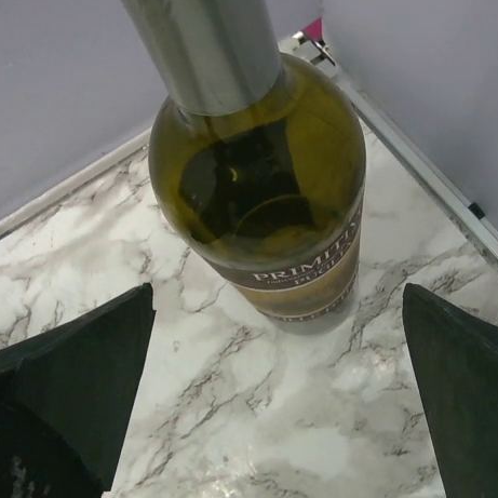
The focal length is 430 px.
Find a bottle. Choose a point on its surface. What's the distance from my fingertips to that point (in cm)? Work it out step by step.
Where the fingertips would meet: at (276, 297), depth ~ 14.9 cm
Bottle: at (257, 160), depth ~ 11.5 cm
Forward = object depth - fingertip depth = 11.5 - 14.9 = -3.4 cm
Right of the fingertips ~ -0.4 cm
Down from the fingertips ~ -4.2 cm
Distance = sqrt(forward**2 + right**2 + down**2) = sqrt((-3.4)**2 + (-0.4)**2 + (-4.2)**2) = 5.4 cm
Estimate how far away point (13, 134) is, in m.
0.324
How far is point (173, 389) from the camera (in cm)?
30.0
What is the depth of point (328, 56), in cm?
40.1
